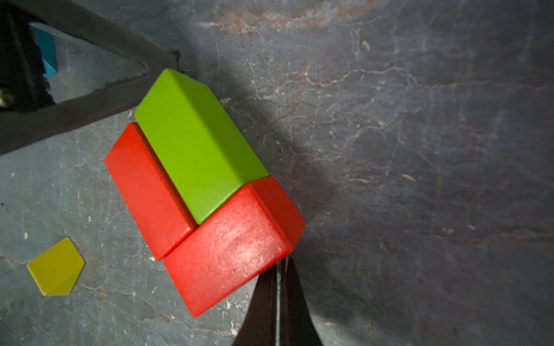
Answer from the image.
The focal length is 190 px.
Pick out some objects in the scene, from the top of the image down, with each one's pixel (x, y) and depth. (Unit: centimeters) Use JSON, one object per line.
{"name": "black metal frame", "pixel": [108, 100], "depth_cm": 9.1}
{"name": "green block", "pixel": [207, 159], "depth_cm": 8.0}
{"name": "red block", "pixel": [164, 220], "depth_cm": 8.8}
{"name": "red block", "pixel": [259, 225], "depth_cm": 7.4}
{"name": "yellow block", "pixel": [56, 271], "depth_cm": 15.6}

